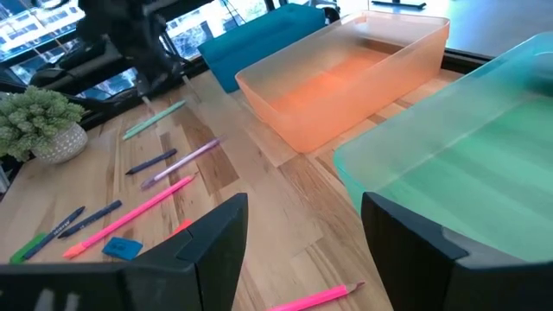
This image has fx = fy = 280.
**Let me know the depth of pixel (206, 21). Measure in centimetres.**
around 351.1 cm

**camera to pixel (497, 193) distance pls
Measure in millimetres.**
around 236 mm

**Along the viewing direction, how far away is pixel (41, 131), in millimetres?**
around 503 mm

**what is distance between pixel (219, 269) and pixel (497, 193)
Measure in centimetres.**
around 25.8 cm

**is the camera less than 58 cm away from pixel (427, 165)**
yes

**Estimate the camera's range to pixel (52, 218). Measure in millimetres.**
around 422 mm

